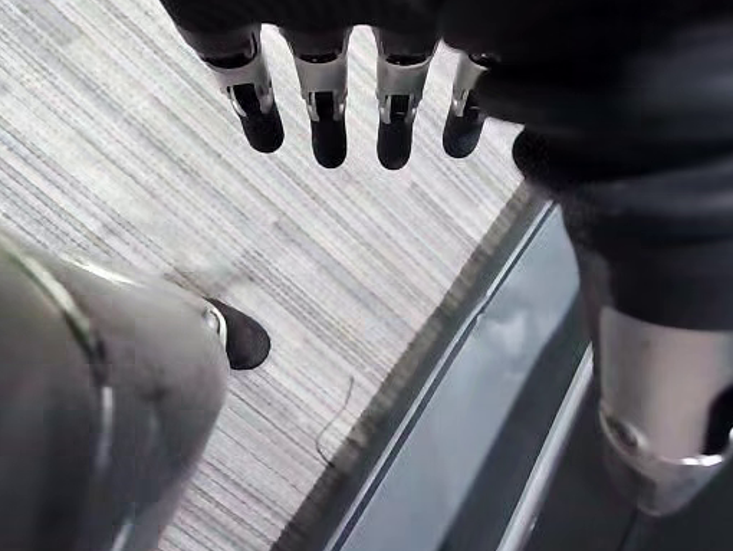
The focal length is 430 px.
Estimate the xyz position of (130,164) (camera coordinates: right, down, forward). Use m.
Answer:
(-0.282, -0.133, 0.533)

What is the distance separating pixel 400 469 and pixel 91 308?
15.48 inches

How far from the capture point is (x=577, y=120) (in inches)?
2.16

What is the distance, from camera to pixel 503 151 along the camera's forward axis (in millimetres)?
744

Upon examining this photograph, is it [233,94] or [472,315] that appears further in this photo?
[472,315]

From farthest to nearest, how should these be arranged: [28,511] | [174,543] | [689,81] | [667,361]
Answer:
[174,543]
[28,511]
[667,361]
[689,81]

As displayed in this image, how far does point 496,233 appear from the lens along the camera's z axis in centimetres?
71.8

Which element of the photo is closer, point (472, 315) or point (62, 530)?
point (62, 530)

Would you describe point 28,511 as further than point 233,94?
No

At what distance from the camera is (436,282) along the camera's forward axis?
0.666 metres

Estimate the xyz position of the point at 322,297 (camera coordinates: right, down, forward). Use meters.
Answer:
(-0.059, 0.029, 0.600)

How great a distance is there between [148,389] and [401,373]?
1.589ft

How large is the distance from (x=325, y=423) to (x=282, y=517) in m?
0.117

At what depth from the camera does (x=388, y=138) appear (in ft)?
0.580

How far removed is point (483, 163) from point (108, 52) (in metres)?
0.549

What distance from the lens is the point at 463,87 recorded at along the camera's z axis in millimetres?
140

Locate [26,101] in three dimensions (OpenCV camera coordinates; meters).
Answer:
(-0.384, -0.197, 0.503)

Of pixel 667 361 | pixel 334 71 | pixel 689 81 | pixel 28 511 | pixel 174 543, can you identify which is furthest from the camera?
pixel 174 543

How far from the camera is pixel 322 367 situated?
1.934 ft

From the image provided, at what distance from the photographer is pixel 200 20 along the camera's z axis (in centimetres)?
9.3

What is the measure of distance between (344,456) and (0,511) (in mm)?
519

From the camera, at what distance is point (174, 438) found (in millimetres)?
202

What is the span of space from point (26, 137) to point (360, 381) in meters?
0.489
